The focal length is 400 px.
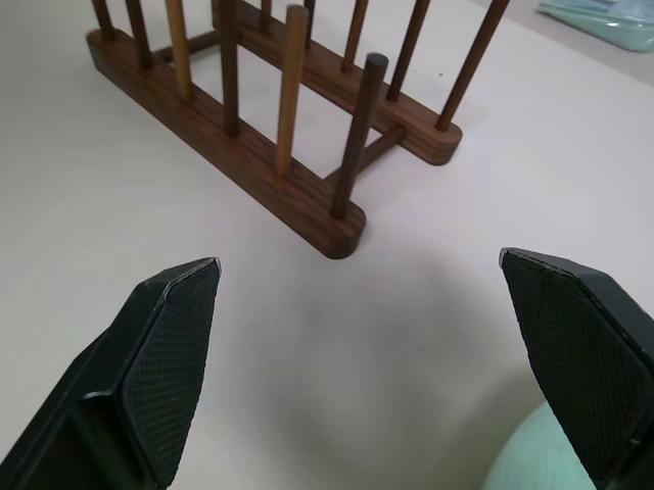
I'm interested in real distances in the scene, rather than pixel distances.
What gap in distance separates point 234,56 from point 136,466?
0.174 m

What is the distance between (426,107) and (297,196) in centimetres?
11.6

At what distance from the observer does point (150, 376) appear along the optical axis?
0.064m

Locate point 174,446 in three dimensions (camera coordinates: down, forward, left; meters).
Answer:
(0.036, 0.072, 0.026)

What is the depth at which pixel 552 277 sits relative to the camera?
0.080m

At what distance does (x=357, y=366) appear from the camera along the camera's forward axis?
0.513 feet

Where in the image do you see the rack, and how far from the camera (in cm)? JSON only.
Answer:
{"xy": [266, 174], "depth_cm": 19.2}

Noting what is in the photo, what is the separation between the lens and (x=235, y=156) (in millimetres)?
196

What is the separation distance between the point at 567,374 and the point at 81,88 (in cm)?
27.6

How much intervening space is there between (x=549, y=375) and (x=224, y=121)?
0.592 ft

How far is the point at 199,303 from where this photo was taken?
0.285 ft

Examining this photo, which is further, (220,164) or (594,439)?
(220,164)

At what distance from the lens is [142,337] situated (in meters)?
0.064

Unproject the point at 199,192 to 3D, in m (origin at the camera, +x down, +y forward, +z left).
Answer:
(-0.026, 0.203, 0.061)

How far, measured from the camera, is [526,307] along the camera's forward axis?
3.57 inches

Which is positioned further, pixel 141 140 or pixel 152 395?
pixel 141 140

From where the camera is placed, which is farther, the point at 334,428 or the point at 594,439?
the point at 334,428

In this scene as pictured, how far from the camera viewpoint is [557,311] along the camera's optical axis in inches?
3.09
